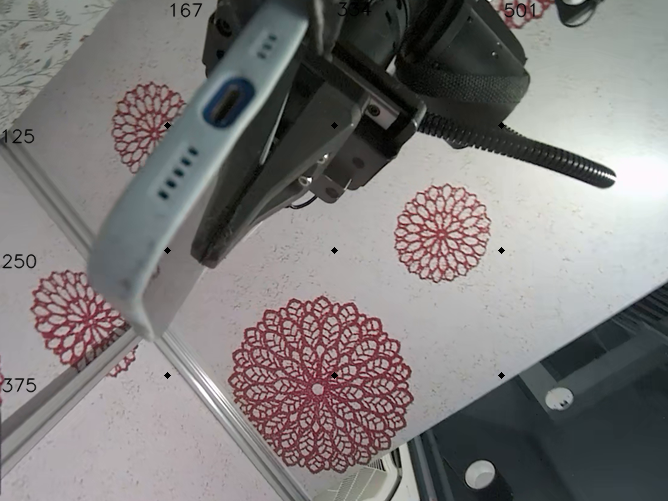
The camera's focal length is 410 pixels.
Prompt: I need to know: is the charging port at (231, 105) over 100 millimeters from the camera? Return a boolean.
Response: False

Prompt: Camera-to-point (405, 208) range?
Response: Around 767 millimeters.

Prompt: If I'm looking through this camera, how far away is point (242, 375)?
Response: Close to 852 millimeters.

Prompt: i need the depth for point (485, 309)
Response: Estimated at 812 millimeters.

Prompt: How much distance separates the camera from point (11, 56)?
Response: Depth: 538 millimeters.

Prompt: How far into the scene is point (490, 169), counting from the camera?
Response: Approximately 750 millimeters.

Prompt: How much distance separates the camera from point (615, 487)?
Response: The depth is 2680 millimeters.

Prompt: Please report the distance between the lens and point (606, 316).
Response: Roughly 814 millimeters from the viewpoint.

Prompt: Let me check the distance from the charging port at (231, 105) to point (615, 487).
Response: Around 3386 millimeters, point to point.

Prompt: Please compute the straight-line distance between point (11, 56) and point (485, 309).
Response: Roughly 878 millimeters.

